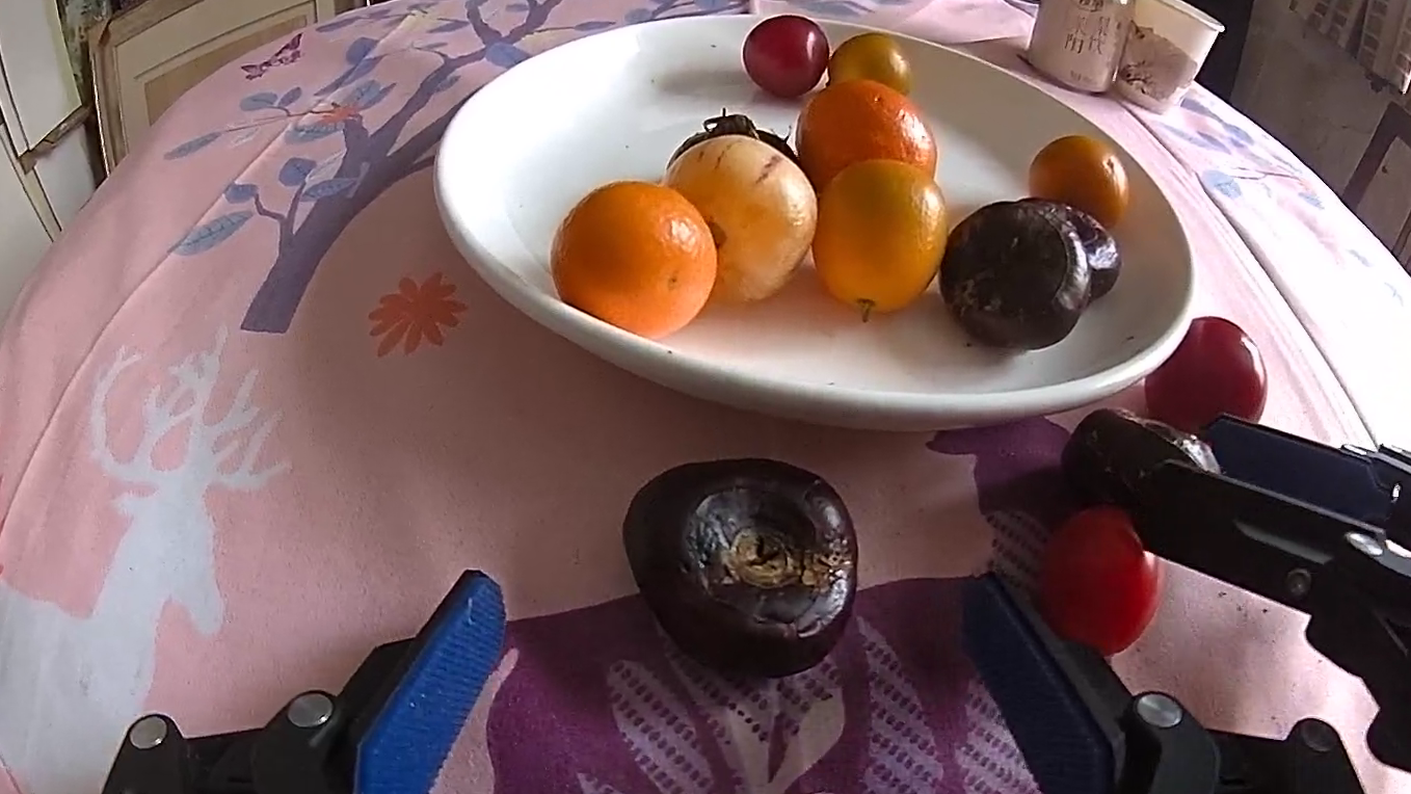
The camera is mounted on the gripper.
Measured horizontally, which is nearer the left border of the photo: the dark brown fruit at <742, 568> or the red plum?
the dark brown fruit
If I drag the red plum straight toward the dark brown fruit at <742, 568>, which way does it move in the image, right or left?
left
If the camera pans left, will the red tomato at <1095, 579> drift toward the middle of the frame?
no
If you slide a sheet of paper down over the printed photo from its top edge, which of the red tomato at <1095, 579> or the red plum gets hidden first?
the red plum
